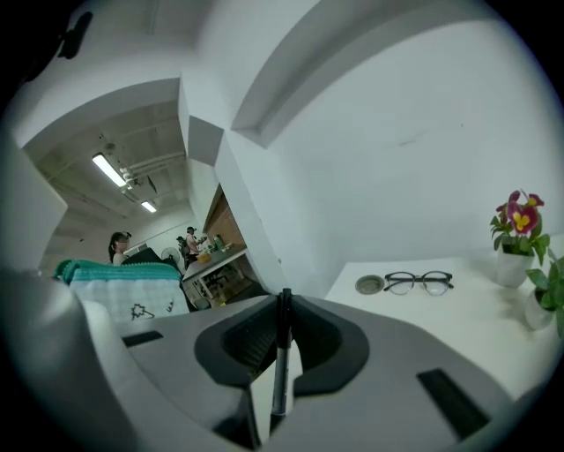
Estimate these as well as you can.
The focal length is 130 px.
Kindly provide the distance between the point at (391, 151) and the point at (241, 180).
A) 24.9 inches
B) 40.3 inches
A
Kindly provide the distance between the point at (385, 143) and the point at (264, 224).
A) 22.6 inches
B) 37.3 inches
A
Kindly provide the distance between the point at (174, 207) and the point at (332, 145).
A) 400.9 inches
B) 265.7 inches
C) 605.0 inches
B
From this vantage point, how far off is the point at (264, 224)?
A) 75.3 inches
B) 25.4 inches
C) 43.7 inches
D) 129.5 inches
B
